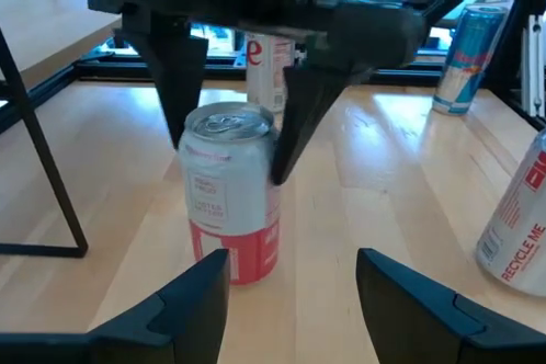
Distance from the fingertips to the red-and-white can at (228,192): 9.8 cm.
